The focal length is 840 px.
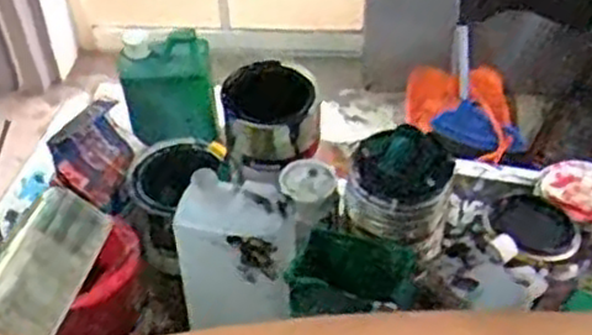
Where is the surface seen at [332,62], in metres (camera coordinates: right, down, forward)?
(0.103, -0.298, 2.370)

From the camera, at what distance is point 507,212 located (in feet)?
3.120

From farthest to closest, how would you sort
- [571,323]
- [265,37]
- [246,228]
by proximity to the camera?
1. [265,37]
2. [246,228]
3. [571,323]

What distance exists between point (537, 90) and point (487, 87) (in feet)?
0.413

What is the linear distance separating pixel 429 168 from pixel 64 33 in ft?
6.253

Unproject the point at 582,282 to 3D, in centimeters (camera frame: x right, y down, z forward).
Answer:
(31.7, 12.7, 92.5)

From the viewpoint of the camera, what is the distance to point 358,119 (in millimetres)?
2438

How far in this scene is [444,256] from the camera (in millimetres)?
837

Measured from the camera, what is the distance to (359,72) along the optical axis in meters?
2.366

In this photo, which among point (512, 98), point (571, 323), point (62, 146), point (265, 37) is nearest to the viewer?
point (571, 323)

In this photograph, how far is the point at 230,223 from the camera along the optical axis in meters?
0.721

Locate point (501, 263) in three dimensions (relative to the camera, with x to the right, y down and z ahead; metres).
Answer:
(0.207, 0.097, 0.842)

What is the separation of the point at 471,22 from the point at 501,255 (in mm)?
1164

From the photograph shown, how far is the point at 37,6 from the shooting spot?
7.925ft

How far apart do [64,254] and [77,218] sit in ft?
0.073

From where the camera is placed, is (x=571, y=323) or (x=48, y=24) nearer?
(x=571, y=323)

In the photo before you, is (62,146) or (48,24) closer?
(62,146)

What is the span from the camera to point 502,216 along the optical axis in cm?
94.8

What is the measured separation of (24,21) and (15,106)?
0.254m

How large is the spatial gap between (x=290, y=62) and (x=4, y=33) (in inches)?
31.85

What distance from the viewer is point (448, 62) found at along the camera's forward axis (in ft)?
7.056

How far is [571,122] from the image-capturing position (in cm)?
225.5

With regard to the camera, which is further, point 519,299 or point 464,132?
point 464,132
